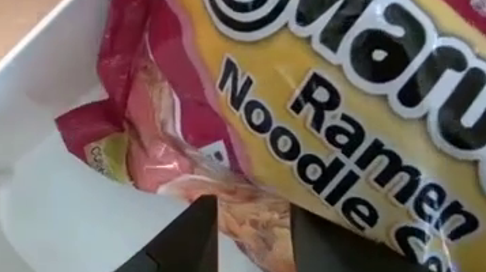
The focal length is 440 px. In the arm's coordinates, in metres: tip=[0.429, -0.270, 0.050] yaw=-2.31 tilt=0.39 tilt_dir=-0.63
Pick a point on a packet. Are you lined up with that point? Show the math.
Packet: at (336, 80)
Going straight down, the gripper lands at: (254, 198)
Gap right in the image ≈ 0.010 m
Gap up in the image ≈ 0.027 m
Image right, in the arm's axes = (cos(yaw), sin(yaw)) = (cos(-2.31), sin(-2.31)) = (-0.674, -0.739)
Image up, in the arm's axes = (-sin(yaw), cos(yaw)) = (0.739, -0.674)
Move = gap right · image right + gap up · image up = 0.010 · (-0.674, -0.739) + 0.027 · (0.739, -0.674) = (0.013, -0.026) m
Target = tip + move = (0.429, -0.270) + (0.013, -0.026) = (0.442, -0.296) m
Distance to move = √(0.013² + (-0.026)²) = 0.029 m
Lined up (within 0.02 m)? 0.029 ≥ 0.02, so no
